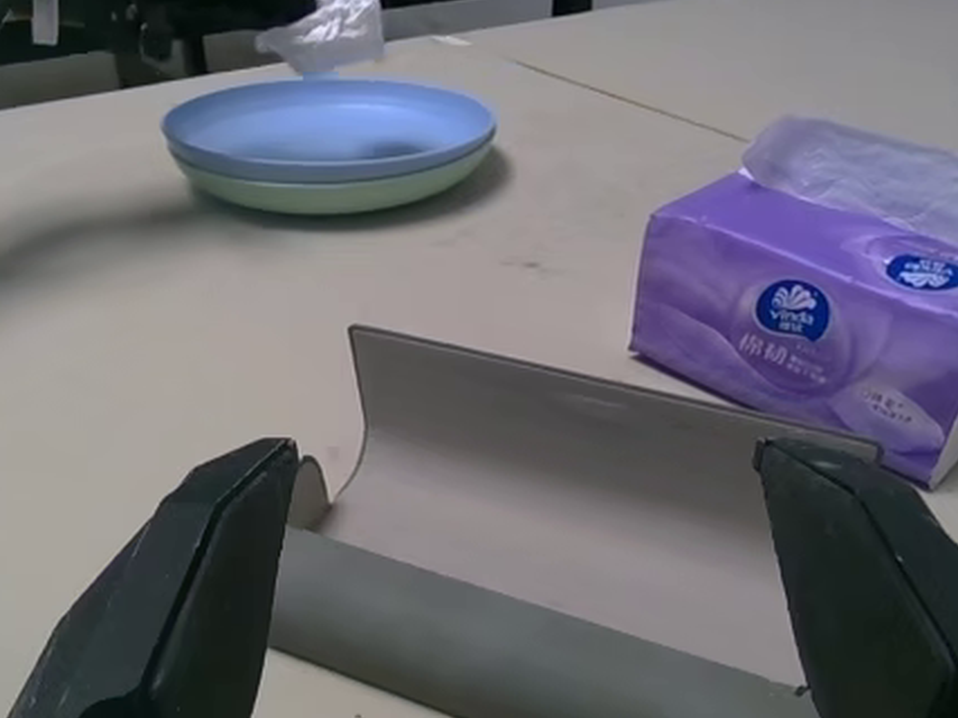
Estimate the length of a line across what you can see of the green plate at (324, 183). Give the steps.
Real span ≈ 14.2 cm
Opposite edges: (204, 190), (464, 177)
Span in pixels = sqrt((464 - 204)^2 + (190 - 177)^2) = 260 px
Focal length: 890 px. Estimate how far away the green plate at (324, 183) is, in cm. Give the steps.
Distance from the camera = focal length * real span / span in pixels = 890 * 14.2 / 260 = 48.6 cm
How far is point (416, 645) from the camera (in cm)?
21.3
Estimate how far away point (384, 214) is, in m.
0.481
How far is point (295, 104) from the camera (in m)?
0.588
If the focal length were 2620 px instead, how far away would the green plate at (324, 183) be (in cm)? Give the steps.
Distance from the camera = focal length * real span / span in pixels = 2620 * 14.2 / 260 = 143.1 cm
